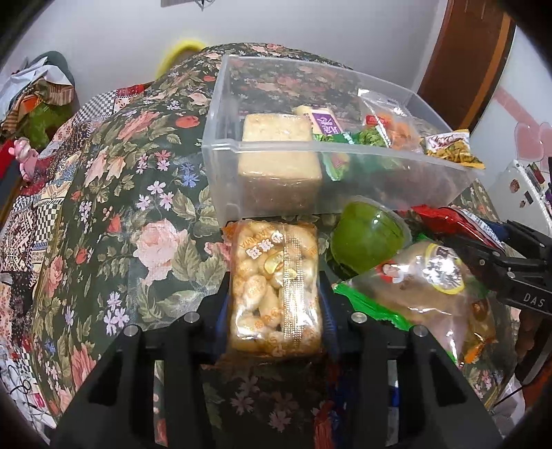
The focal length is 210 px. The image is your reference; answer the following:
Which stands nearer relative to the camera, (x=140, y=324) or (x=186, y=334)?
(x=186, y=334)

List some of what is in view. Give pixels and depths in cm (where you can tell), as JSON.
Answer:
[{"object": "clear plastic bin", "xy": [220, 149]}, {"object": "orange-filled bag", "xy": [390, 127], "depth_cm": 16.4}, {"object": "clear sachima pack", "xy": [274, 286]}, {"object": "purple-labelled pack", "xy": [324, 120], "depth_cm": 19.7}, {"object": "flower-patterned desk", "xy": [137, 224], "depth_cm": 14.0}, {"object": "pale cake block", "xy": [276, 129], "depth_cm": 15.4}]

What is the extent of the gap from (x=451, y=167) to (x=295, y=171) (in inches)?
5.09

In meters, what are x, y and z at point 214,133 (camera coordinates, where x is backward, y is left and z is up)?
(-0.094, 0.031, 0.044)

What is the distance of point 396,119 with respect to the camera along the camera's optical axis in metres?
0.167

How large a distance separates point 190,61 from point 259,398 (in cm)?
66.6

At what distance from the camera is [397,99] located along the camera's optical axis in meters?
0.219

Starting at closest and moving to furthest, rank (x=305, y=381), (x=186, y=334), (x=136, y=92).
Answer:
(x=186, y=334) → (x=305, y=381) → (x=136, y=92)

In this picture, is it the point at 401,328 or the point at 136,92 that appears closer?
the point at 401,328

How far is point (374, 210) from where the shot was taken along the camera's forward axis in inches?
4.79

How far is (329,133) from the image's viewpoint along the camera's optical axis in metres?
0.184

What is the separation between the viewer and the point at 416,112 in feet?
0.701

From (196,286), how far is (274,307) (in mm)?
60

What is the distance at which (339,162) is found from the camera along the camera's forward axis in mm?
112

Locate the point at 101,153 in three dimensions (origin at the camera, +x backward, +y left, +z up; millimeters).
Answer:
(-193, 228, 91)

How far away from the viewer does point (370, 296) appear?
92 mm

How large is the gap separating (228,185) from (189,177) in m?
0.077

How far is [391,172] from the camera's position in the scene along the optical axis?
0.411ft
